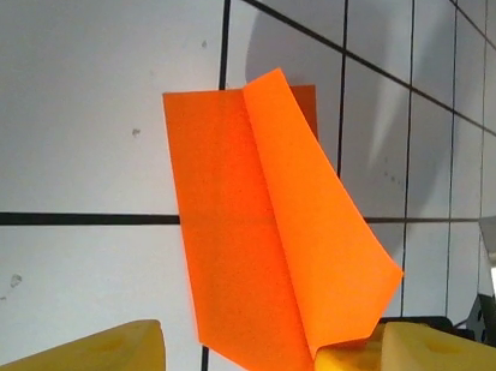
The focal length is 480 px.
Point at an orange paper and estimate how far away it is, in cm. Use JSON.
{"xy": [292, 276], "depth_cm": 23.0}
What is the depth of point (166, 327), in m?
0.18
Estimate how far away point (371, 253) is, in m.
0.20
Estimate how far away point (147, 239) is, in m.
0.17
